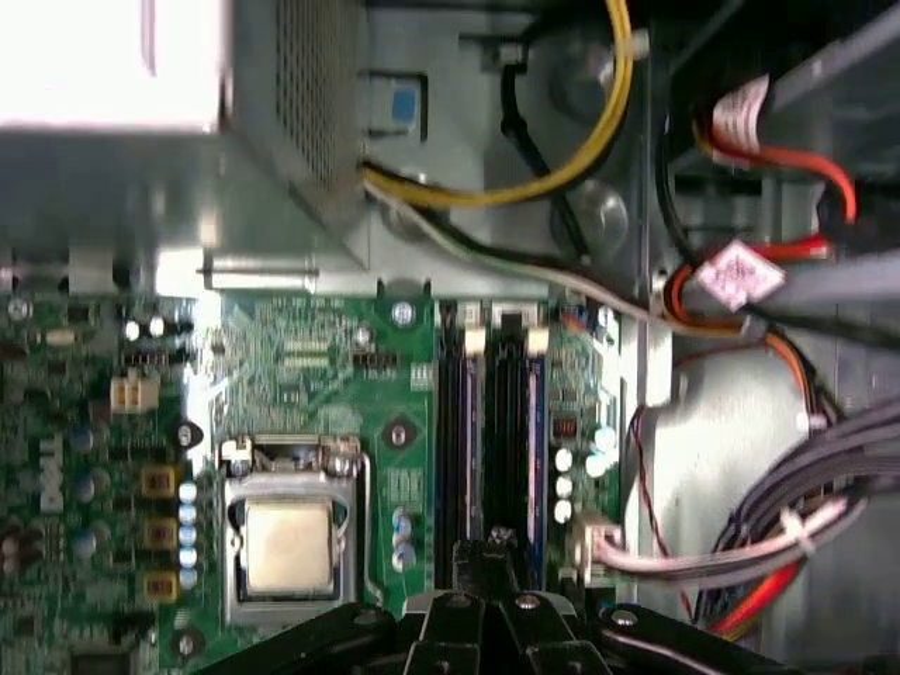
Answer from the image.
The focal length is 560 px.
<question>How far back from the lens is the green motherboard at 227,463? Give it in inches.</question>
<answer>Around 7.7 inches.</answer>
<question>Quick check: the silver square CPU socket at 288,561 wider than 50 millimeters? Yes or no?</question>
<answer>No.</answer>
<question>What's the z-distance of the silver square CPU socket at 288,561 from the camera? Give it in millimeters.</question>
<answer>The silver square CPU socket at 288,561 sits about 193 millimeters away.</answer>
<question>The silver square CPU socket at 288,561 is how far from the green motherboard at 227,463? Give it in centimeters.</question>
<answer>That's roughly 4.1 centimeters.</answer>
